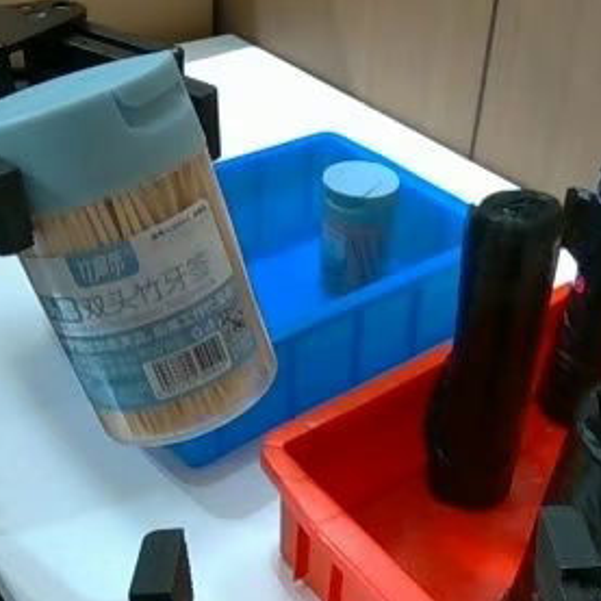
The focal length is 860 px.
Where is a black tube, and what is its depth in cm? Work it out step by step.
Position in the image: (480, 400)
Edges: (454, 339), (534, 356)
Span in the image = sqrt((534 - 454)**2 + (356 - 339)**2) = 82 px
True span ~ 3.7 cm
Depth = focal length * true span / span in the image = 860 * 3.7 / 82 = 38.8 cm
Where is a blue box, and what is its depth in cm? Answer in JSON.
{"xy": [335, 341], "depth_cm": 46.4}
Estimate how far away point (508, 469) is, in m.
0.423
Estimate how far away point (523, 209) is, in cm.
35.3
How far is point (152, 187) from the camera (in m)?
0.177
